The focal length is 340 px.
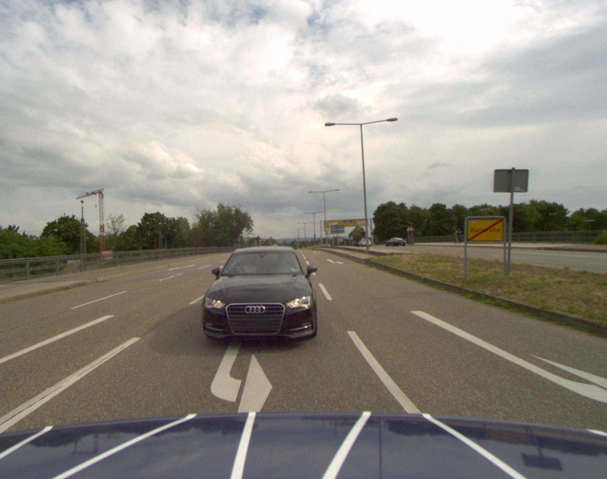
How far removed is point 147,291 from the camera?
454 inches

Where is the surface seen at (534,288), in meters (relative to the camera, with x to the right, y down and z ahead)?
(5.30, 1.15, 8.92)

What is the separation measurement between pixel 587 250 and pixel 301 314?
25.8 m

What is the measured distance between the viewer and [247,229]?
74952 mm

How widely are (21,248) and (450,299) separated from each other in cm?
7818

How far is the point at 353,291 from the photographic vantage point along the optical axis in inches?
416

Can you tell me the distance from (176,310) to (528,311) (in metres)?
7.36

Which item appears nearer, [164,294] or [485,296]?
[485,296]

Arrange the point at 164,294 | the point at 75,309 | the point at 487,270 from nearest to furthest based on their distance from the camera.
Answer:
the point at 75,309, the point at 164,294, the point at 487,270

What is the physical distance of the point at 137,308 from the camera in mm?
8449

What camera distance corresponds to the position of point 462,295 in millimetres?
9306

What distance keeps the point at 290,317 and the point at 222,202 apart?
67680 millimetres

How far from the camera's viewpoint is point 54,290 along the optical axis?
459 inches

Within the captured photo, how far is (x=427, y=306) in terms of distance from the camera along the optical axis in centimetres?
839

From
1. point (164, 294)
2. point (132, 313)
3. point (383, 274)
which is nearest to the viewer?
point (132, 313)

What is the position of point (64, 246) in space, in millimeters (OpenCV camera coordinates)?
(-52289, 1490, 66732)

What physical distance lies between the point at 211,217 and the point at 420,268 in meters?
61.5

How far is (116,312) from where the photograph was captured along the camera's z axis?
804 centimetres

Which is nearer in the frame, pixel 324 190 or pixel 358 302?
pixel 358 302

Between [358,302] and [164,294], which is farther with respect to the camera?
[164,294]

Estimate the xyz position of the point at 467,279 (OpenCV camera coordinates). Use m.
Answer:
(4.46, 1.13, 10.33)

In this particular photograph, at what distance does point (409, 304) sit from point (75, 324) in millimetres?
7724

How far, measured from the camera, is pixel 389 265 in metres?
16.3
